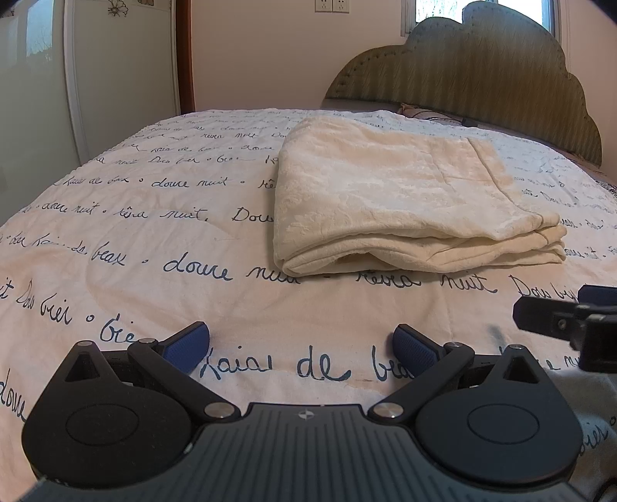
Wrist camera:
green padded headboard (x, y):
column 482, row 85
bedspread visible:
Yes.
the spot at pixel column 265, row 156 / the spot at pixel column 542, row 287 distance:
0.34 m.
